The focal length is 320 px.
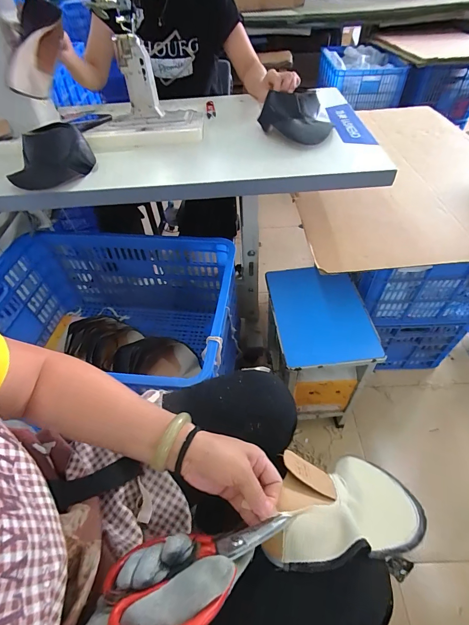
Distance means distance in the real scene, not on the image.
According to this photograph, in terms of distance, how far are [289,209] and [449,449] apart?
118.1cm

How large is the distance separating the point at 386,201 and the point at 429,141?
0.41 metres

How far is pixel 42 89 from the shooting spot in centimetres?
70.0

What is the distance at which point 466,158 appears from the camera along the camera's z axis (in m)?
1.00

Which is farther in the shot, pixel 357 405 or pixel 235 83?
pixel 235 83

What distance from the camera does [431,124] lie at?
1080mm

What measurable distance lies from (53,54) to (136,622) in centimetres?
103.6

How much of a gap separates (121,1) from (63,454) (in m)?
0.88

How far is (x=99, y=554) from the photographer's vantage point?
309 millimetres

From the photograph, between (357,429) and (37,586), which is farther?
(357,429)

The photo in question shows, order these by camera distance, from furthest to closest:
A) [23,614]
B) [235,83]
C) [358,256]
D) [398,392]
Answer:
[235,83] > [398,392] > [358,256] > [23,614]

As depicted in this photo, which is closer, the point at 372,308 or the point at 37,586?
the point at 37,586

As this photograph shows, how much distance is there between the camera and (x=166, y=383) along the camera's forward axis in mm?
552

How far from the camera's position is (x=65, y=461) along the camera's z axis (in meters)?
0.39

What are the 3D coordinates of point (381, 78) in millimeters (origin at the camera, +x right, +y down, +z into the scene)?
(766, -1221, 1629)

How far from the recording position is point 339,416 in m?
0.99

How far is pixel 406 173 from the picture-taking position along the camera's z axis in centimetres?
94.3

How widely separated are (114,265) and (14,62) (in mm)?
461

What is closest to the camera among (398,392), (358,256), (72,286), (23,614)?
(23,614)

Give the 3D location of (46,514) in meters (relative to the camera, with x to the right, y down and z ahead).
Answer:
(-0.142, 0.153, 0.244)

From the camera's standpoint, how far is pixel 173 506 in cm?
39.3

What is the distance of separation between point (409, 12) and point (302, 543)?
8.246 feet

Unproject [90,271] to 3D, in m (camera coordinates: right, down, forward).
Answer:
(-0.428, -0.121, 0.945)
